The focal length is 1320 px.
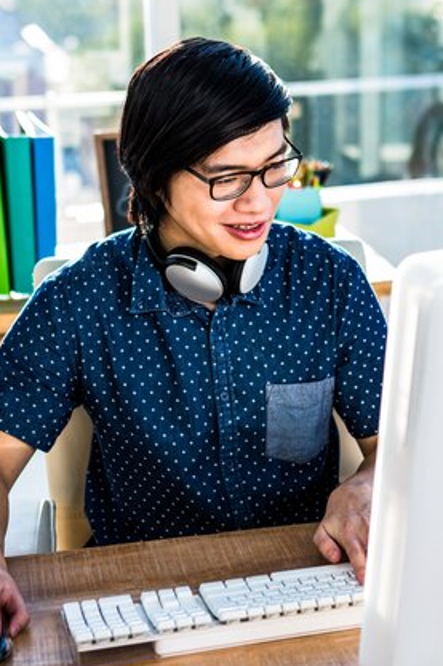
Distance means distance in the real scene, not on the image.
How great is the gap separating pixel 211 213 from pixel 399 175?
5.75 feet

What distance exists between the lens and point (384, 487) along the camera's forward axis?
977 mm

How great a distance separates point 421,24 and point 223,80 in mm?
1742

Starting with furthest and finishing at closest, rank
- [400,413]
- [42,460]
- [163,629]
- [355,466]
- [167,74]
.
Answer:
[42,460] > [355,466] > [167,74] > [163,629] > [400,413]

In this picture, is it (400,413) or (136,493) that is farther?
(136,493)

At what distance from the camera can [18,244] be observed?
2.42 m

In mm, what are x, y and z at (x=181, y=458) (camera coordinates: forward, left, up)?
(1666, 50, -157)

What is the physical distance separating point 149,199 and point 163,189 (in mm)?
37

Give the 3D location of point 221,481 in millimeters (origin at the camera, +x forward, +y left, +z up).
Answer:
(1681, 0, -187)

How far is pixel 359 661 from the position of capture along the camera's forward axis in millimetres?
1154

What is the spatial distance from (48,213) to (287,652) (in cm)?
133

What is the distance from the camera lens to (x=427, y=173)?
3.28 metres

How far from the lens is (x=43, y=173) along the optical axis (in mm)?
2390

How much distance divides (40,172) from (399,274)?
155cm

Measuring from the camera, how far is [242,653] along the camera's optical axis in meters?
1.26

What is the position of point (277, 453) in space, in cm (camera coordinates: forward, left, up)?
(170, -7, -15)

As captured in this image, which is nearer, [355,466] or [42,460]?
[355,466]

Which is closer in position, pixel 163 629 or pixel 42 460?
pixel 163 629

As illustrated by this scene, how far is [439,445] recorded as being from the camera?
0.95 metres

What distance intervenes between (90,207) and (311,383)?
1469 mm

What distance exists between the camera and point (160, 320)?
5.40 feet

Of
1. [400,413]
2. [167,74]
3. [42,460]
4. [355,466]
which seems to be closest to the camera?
[400,413]

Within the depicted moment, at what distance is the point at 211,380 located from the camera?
1652mm
